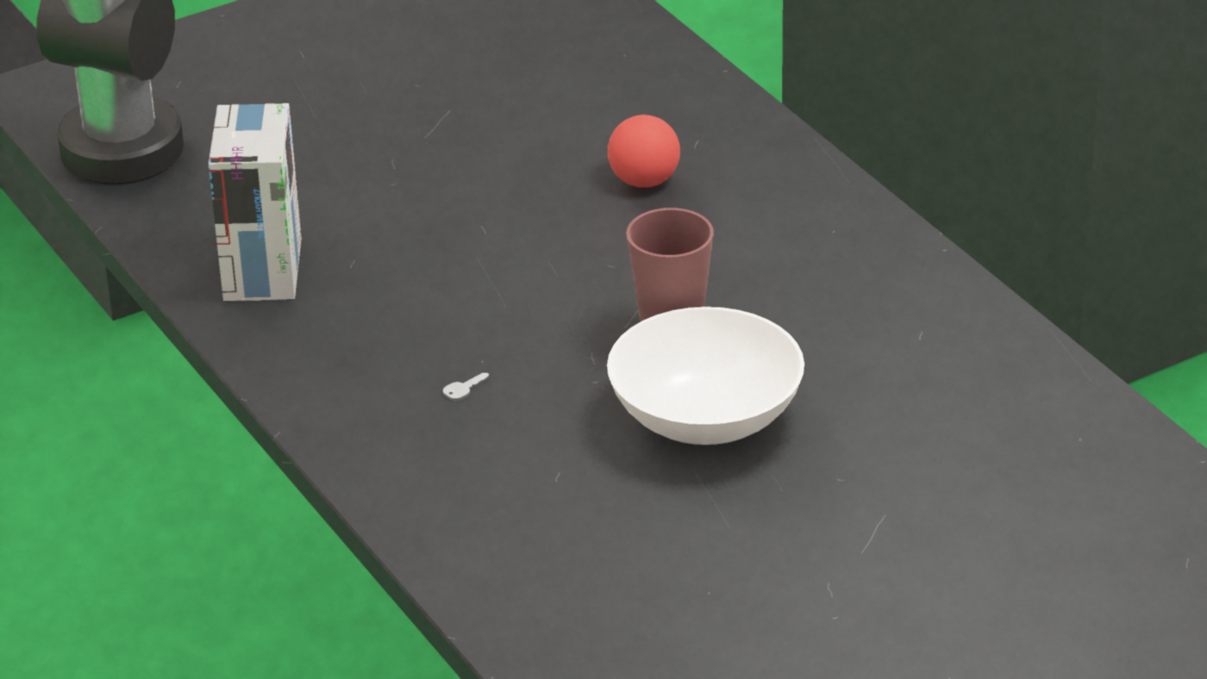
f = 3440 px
What's the camera depth reading for the cup seen at column 669, row 259 in centimeters?
Answer: approx. 309 centimetres
depth of the bowl seen at column 705, row 373
Use centimeters.
Answer: approx. 311 centimetres
Less than 500 centimetres from the camera: is that where the key seen at column 463, row 389 is? (yes/no)
Answer: yes
How far away does the surface at column 446, row 615 sit from the point where this was shot in centimeters?
Answer: approx. 286 centimetres
Of the surface at column 157, row 336 and the ball seen at column 643, row 151, which one is farther from the camera?
Answer: the surface at column 157, row 336
camera to the surface at column 229, row 269 distance pls
Use centimeters.
Answer: approx. 321 centimetres
How much larger is the depth of the surface at column 31, row 49 than that of the surface at column 262, row 208 in centimeters?
Answer: approx. 141 centimetres
How far into the scene is the surface at column 409, row 289, counting from the camera in centimeters?
Answer: approx. 325 centimetres
